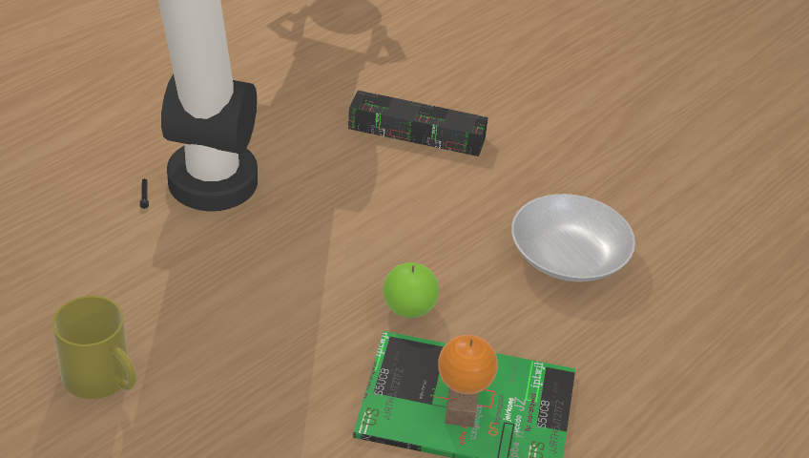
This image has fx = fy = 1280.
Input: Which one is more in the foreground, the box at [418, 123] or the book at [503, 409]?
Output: The book
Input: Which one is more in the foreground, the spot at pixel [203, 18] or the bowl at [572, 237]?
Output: The spot at pixel [203, 18]
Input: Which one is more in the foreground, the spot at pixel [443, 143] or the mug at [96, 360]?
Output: The mug at [96, 360]
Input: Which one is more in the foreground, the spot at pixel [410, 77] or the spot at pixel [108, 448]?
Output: The spot at pixel [108, 448]
